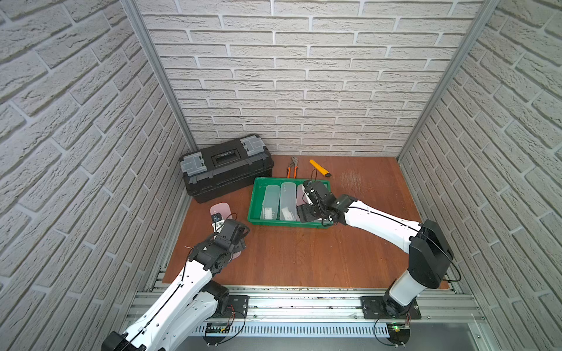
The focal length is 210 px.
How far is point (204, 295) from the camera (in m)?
0.635
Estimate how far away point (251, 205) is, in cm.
95.5
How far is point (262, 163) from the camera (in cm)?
100.4
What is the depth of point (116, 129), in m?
0.666
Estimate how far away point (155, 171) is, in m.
0.874
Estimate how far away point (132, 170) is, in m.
0.744
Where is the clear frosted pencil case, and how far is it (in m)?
(269, 211), 0.984 m
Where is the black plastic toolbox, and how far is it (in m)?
(206, 172), 0.928 m
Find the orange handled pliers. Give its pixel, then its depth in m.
(295, 160), 1.205 m
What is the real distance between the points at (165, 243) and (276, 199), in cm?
53.9
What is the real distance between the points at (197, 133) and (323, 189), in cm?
82.4
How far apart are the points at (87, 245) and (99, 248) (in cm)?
4.8
